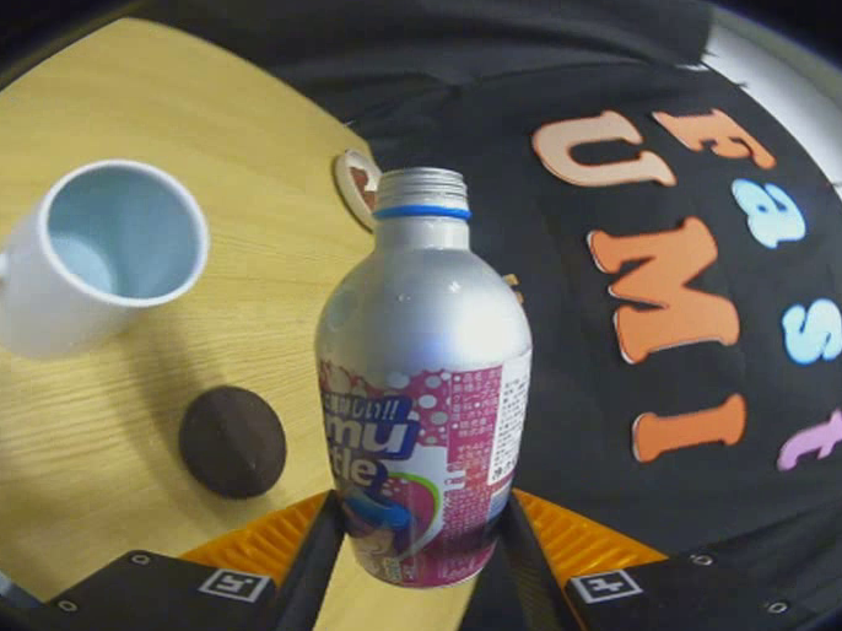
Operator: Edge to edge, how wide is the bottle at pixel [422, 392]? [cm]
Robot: 6.1 centimeters
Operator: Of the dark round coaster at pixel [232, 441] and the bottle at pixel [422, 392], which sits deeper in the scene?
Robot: the dark round coaster
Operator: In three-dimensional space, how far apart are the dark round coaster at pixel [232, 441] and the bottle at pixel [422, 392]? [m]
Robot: 0.223 meters
